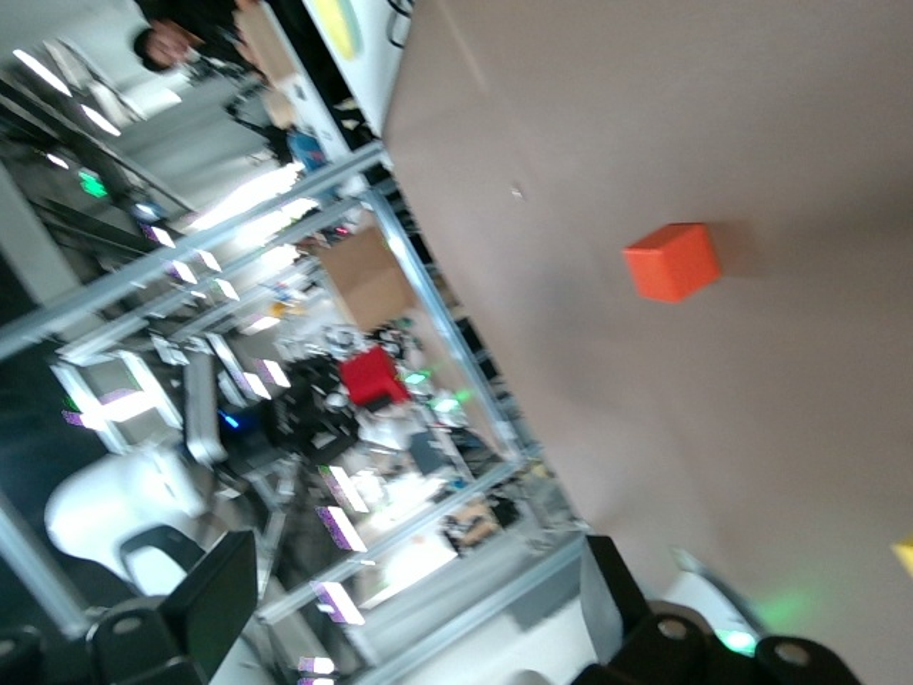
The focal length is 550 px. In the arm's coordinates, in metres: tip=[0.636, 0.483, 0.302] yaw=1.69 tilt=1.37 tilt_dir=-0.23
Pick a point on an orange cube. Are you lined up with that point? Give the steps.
Orange cube: at (674, 263)
Where the gripper would land, going straight down: right of the picture
Gap right in the picture ≈ -0.071 m
Gap up in the picture ≈ -0.229 m
Picture right, in the arm's axes = (cos(yaw), sin(yaw)) = (cos(1.69), sin(1.69)) = (-0.119, 0.993)
Picture up, in the arm's axes = (-sin(yaw), cos(yaw)) = (-0.993, -0.119)
Move = gap right × picture right + gap up × picture up = -0.071 × (-0.119, 0.993) + (-0.229) × (-0.993, -0.119) = (0.236, -0.043) m
New position = tip + move = (0.636, 0.483) + (0.236, -0.043) = (0.872, 0.440) m
Distance to move = √(0.236² + (-0.043)²) = 0.240 m
Lined up (within 0.02 m)? 0.240 ≥ 0.02, so no
